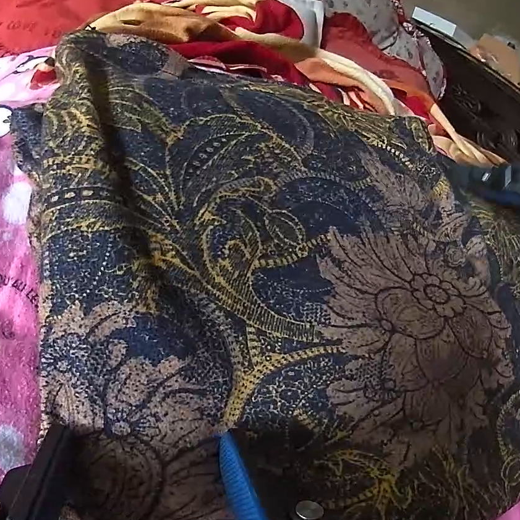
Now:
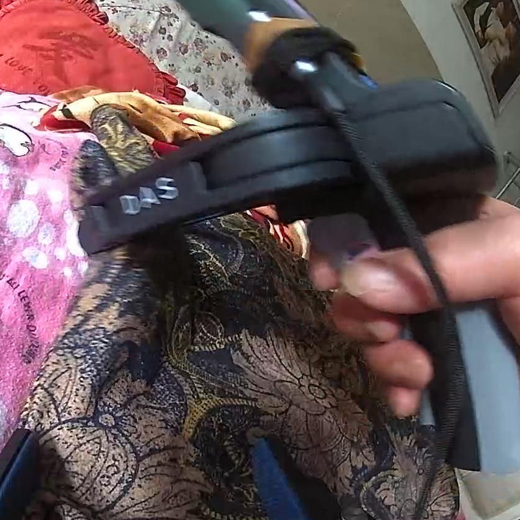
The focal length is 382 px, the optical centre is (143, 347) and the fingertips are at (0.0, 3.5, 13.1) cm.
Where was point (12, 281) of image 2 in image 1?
[17, 283]
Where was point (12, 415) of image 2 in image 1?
[30, 438]
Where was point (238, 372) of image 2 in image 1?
[322, 297]
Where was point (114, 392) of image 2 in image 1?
[127, 392]
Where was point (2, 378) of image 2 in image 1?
[13, 402]
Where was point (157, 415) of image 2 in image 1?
[192, 402]
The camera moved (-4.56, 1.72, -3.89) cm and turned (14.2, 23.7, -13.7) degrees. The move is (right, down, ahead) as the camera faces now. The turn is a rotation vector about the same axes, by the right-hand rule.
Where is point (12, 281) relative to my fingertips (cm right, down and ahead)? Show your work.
In image 1: (17, 283)
Lens distortion: small
Without the rotation = (17, 283) rotated by (-14.2, -23.7, 13.7) degrees = (-179, 318)
Parallax in x = -179 - 12 = -191 px
Pixels from centre = -179 - 143 = -322 px
Depth = (focal length · move right - pixels from centre · move ahead) / parallax = (382 · (-4.56) - (-322) · (-3.89)) / (-191) = (-1741.92 - 1252.58) / (-191) = -2994.5 / (-191) = 15.7 cm
Right of the camera ≈ -5.7 cm
Down from the camera ≈ -2.9 cm
From the fingertips = (right, down, depth) - fingertips = (-5.7, -2.9, 15.7) - (0.0, 3.5, 13.1) = (-5.7, -6.4, 2.6) cm
Would the fingertips close on that exact spot? no
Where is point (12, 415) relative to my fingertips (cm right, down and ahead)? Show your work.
In image 1: (30, 438)
Lens distortion: small
Without the rotation = (30, 438) rotated by (-14.2, -23.7, 13.7) degrees = (-248, 524)
Parallax in x = -248 - 12 = -260 px
Pixels from centre = -248 - 143 = -391 px
Depth = (focal length · move right - pixels from centre · move ahead) / parallax = (382 · (-4.56) - (-391) · (-3.89)) / (-260) = (-1741.92 - 1520.99) / (-260) = -3262.91 / (-260) = 12.5 cm
Right of the camera ≈ -4.5 cm
Down from the camera ≈ 2.3 cm
From the fingertips = (right, down, depth) - fingertips = (-4.5, 2.3, 12.5) - (0.0, 3.5, 13.1) = (-4.5, -1.2, -0.6) cm
Would the fingertips close on that exact spot? maybe
